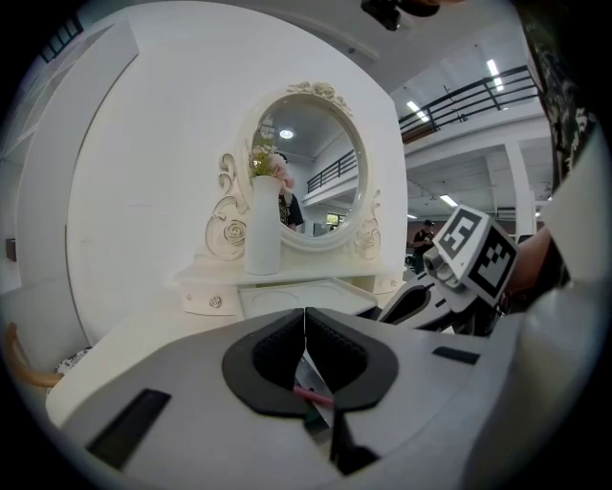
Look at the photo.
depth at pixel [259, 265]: 32.7 cm
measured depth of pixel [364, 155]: 54.1 cm
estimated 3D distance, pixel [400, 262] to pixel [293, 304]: 73.6 cm
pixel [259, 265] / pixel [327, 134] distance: 57.1 cm
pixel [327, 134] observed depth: 51.3 cm
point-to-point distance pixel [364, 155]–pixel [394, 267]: 57.1 cm
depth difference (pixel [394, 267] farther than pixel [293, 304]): 45.6 cm
